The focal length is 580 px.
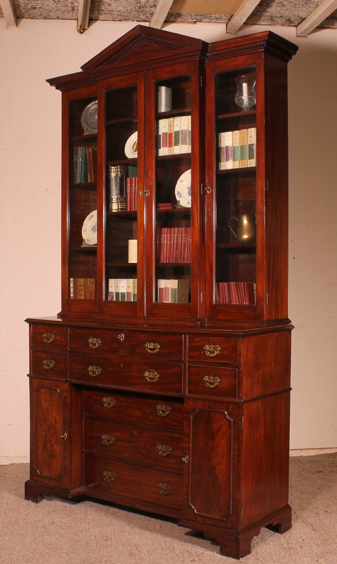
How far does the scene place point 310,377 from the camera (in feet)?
12.8

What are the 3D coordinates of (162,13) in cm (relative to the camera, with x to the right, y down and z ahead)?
(-4, -164, 354)

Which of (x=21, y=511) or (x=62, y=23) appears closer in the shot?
(x=21, y=511)

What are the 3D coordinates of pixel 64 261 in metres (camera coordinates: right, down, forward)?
(-0.59, -0.12, 3.29)

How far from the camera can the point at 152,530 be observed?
275 cm

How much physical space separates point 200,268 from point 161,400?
0.67 meters

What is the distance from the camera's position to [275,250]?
2.72 meters

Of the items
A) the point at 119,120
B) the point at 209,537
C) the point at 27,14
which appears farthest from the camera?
the point at 27,14

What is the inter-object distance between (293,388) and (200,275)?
150cm

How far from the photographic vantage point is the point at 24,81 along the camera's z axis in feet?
12.5

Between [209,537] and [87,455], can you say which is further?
[87,455]

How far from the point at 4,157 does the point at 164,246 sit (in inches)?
60.9

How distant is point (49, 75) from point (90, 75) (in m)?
0.81

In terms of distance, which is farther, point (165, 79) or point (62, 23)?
point (62, 23)

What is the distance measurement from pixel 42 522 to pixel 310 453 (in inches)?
74.8

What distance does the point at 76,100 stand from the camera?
10.7 ft

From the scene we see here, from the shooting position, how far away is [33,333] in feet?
10.5

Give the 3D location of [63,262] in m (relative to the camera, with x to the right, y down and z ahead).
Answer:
(-0.59, -0.11, 3.29)

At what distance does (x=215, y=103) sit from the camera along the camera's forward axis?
2766mm

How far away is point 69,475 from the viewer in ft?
9.99

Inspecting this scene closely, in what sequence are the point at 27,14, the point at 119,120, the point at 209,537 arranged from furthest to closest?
the point at 27,14, the point at 119,120, the point at 209,537

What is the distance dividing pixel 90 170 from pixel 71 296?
2.35ft

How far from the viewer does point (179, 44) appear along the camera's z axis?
9.29 feet
